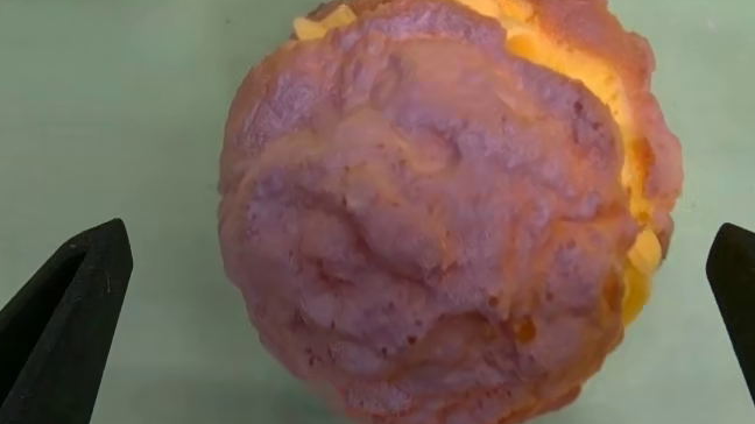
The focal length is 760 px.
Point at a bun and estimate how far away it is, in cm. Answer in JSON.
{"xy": [444, 196], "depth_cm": 9.1}
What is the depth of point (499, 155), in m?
0.092
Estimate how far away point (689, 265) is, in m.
0.149
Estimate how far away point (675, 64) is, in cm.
14.4
